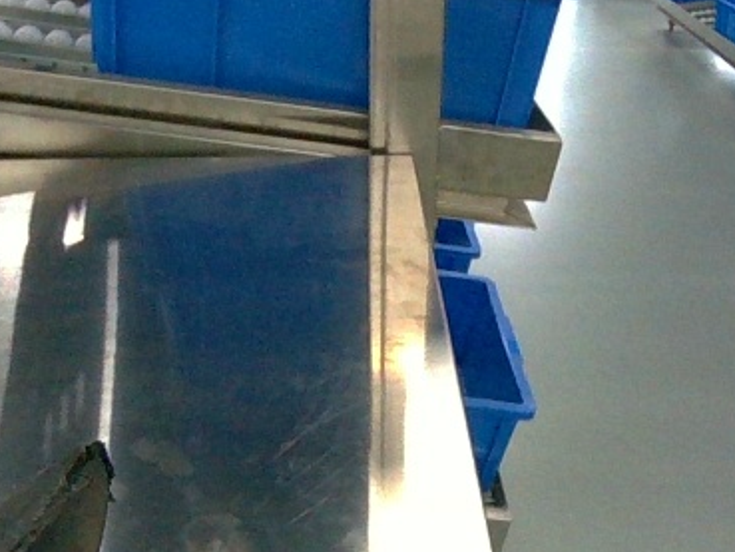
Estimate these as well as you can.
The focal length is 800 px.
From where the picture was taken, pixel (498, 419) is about 41.7 inches away.
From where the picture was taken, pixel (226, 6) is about 30.7 inches away.
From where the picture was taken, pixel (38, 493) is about 3.5 inches away.
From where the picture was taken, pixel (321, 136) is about 31.1 inches away.
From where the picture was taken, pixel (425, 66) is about 28.0 inches away.
